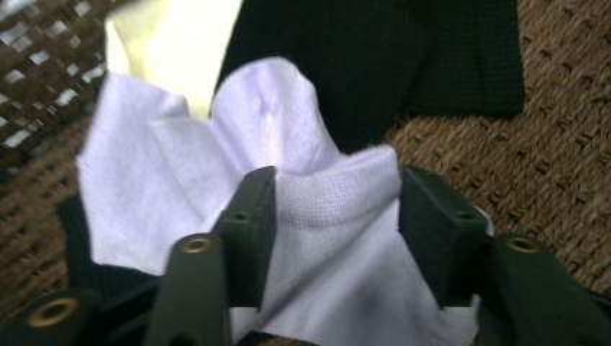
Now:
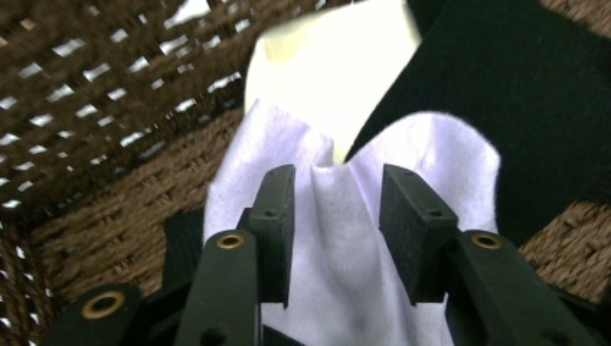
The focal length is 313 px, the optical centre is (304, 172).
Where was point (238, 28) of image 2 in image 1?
[79, 12]
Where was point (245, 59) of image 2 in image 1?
[102, 43]
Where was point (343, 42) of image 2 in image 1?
[192, 12]
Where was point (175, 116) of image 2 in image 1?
[58, 110]
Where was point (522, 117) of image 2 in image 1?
[338, 48]
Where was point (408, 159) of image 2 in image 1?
[252, 103]
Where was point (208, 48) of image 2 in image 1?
[54, 35]
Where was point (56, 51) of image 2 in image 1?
out of view
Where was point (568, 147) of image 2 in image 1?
[380, 67]
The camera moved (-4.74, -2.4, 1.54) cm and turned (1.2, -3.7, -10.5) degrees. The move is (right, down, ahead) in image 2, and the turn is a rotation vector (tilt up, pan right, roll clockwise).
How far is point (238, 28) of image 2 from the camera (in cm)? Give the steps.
Same point in image 1: (79, 12)
Lens distortion: small
With the camera's turn undone = (79, 12) rotated by (-1.2, 3.7, 10.5) degrees = (141, -8)
Shift in x = 141 - 238 = -97 px
Pixels from centre = 141 - 304 = -163 px
Depth = (focal length × move right - pixels from centre × move ahead) / shift = (313 × (-4.74) - (-163) × 1.54) / (-97) = (-1483.62 - (-251.02)) / (-97) = -1232.6 / (-97) = 12.7 cm
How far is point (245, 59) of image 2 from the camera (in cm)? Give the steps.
Same point in image 1: (102, 43)
Lens distortion: small
With the camera's turn undone = (102, 43) rotated by (-1.2, 3.7, 10.5) degrees = (156, 24)
Shift in x = 156 - 245 = -89 px
Pixels from centre = 156 - 304 = -148 px
Depth = (focal length × move right - pixels from centre × move ahead) / shift = (313 × (-4.74) - (-148) × 1.54) / (-89) = (-1483.62 - (-227.92)) / (-89) = -1255.7 / (-89) = 14.1 cm
